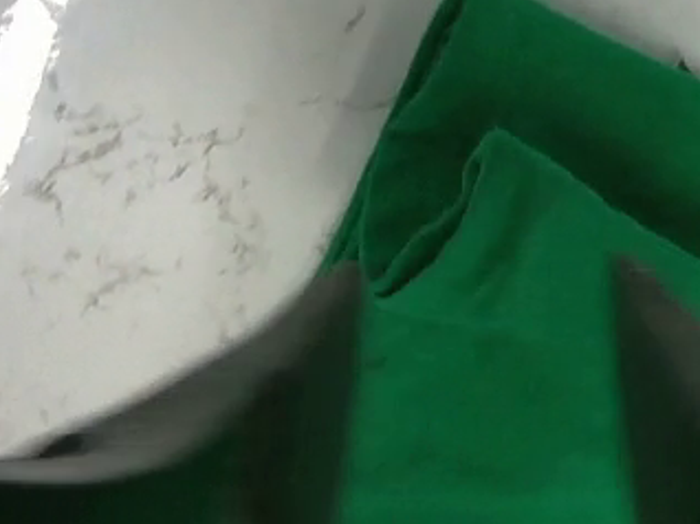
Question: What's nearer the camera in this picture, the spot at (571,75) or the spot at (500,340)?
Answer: the spot at (571,75)

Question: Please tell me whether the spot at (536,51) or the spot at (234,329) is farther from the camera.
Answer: the spot at (234,329)

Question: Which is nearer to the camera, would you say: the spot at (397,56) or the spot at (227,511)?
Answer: the spot at (227,511)

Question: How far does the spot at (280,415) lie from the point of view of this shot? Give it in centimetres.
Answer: 9.6 cm

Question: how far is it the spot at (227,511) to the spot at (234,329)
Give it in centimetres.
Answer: 14.4 cm

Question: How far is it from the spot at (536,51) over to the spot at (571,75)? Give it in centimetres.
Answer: 1.1 cm

